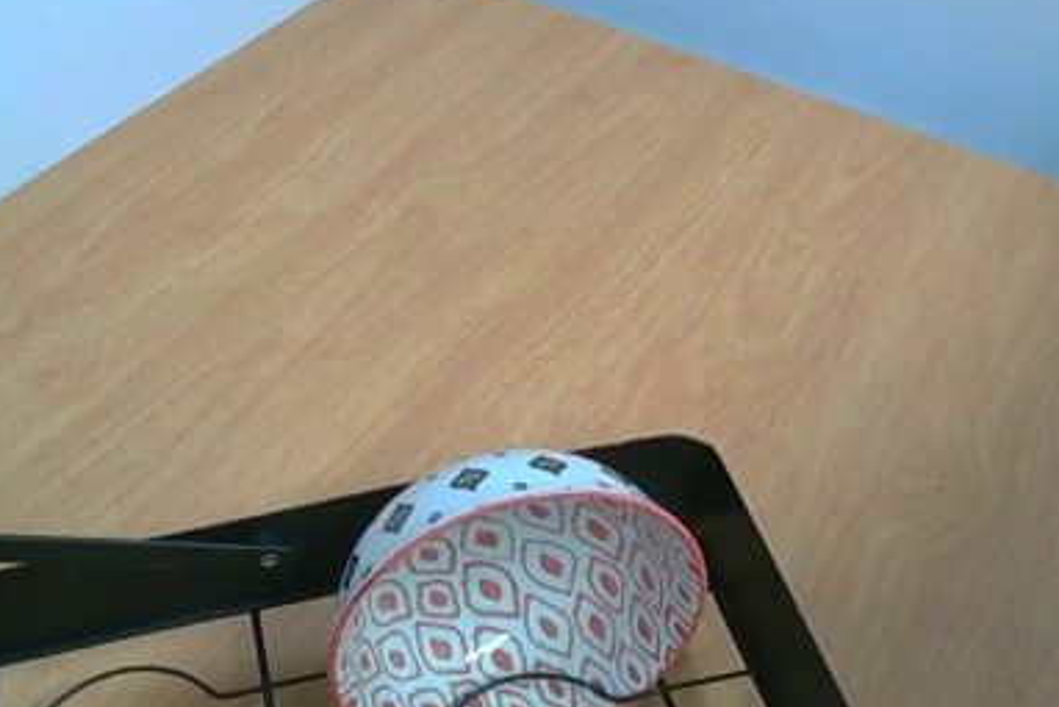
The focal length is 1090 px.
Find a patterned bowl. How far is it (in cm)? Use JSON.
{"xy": [522, 594], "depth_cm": 37.9}
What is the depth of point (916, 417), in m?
0.480
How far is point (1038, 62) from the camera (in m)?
0.606
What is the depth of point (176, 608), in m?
0.378
